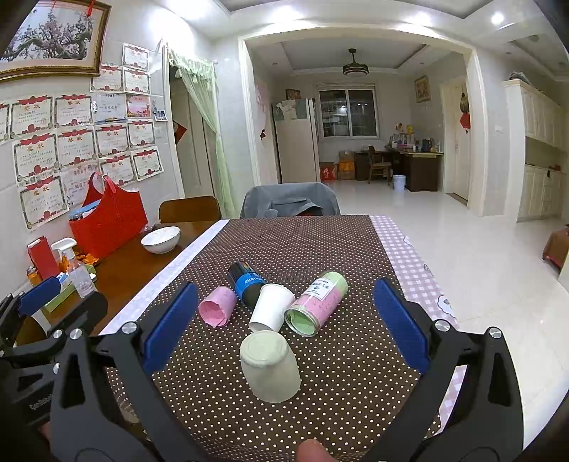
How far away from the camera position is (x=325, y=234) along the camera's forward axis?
73.7cm

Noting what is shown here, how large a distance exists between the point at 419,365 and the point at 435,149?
14.402 feet

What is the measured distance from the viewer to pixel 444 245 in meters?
1.774

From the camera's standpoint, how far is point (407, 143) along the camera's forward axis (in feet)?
13.698

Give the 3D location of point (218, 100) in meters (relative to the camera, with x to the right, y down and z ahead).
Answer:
(-0.806, -1.431, 2.249)

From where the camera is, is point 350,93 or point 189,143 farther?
point 350,93

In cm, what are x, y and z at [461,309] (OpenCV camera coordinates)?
(117.8, 60.3, 103.6)

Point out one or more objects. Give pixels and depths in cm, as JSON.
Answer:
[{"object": "white paper cup", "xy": [271, 307], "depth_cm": 36.3}, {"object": "pale green cup", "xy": [269, 366], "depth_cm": 20.9}, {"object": "dotted tabletop", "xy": [356, 373], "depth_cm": 26.3}]

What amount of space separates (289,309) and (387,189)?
3.943 meters

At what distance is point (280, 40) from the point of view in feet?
6.831

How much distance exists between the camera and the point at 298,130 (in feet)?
12.242

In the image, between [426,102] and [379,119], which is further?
[379,119]

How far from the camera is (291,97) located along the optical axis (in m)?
3.720

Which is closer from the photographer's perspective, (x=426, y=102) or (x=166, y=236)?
(x=166, y=236)

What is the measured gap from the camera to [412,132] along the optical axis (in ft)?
13.715

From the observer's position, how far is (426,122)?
348.6cm

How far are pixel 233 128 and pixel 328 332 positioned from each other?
2475 millimetres

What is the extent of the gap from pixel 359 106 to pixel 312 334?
205.72 inches
